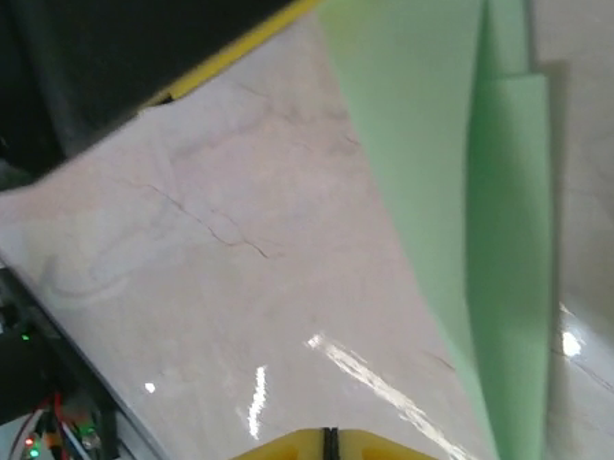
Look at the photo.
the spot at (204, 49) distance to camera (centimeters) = 6.2
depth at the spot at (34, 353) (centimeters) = 37.8
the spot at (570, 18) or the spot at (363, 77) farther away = spot at (363, 77)
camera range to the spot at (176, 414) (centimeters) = 26.5
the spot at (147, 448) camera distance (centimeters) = 30.9
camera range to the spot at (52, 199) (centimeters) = 32.5
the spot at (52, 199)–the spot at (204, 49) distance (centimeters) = 29.7
